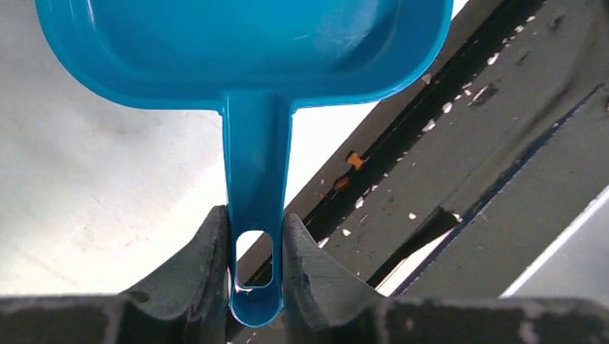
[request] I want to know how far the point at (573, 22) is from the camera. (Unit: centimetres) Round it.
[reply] Roughly 23 centimeters.
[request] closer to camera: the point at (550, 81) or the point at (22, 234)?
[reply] The point at (22, 234).
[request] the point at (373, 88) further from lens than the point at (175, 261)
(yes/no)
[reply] Yes.
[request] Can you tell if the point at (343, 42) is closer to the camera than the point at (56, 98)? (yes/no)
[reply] Yes.
